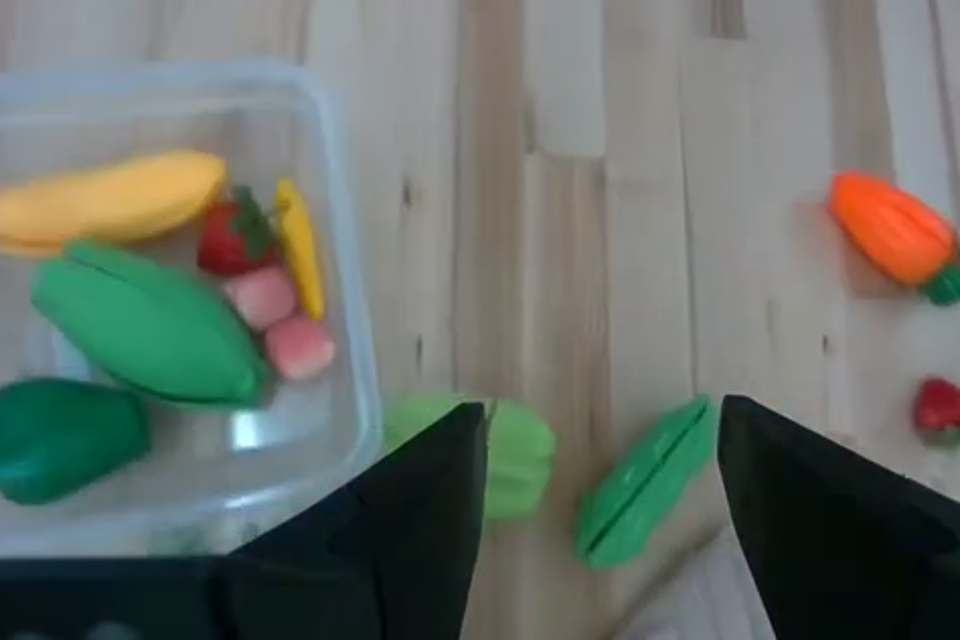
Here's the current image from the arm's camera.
[request] Suppose a straight sweep across the picture passes the red strawberry near (948, 408) and then the dark green pod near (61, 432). Does it end on the left or right side?
[reply] left
[request] Swiping on a touchscreen showing this image from the red strawberry near (948, 408) straight over to the dark green pod, would the swipe go left or right?
[reply] left
[request] If the camera image were accidentally flipped horizontally twice, which side of the gripper would the yellow banana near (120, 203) be on, left or right?
[reply] left
[request] Would a leftward sideways sweep of the gripper, in the camera's view, be the direction that could clip the yellow banana?
[reply] yes
